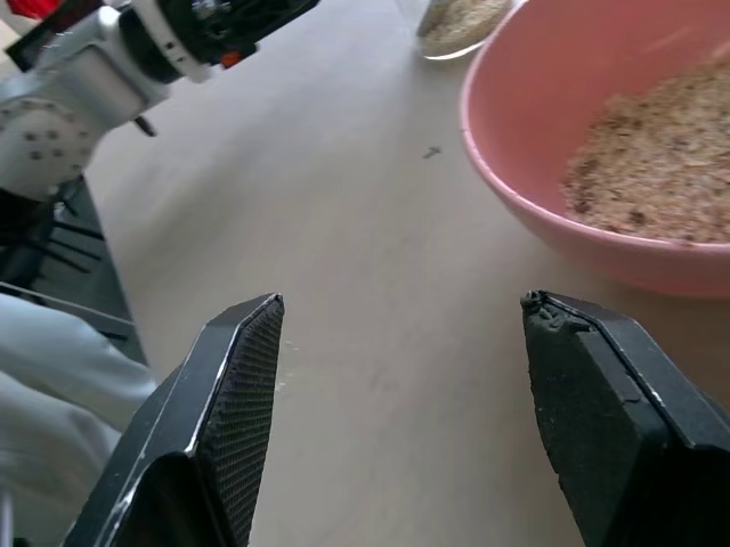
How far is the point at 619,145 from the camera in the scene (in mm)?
161

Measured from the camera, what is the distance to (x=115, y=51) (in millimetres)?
259

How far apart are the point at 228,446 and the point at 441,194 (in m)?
0.158

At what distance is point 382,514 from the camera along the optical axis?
140 mm

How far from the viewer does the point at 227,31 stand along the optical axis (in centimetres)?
25.3

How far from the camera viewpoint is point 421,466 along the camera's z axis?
0.142 m

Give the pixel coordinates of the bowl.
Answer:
(536, 137)

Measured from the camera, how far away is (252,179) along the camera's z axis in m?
0.287

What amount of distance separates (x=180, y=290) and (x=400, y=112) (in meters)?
0.162

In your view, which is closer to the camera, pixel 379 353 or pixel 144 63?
pixel 379 353

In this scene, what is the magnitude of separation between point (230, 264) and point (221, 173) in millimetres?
91

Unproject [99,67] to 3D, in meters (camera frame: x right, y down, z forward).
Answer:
(-0.152, -0.124, 0.261)

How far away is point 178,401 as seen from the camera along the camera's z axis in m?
0.062

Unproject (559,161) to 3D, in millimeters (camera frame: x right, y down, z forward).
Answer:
(70, -42, 160)

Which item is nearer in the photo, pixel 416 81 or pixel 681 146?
pixel 681 146

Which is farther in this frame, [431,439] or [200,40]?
[200,40]

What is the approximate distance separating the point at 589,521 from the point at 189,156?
1.170 feet

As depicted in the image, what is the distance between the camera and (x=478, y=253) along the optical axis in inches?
6.86
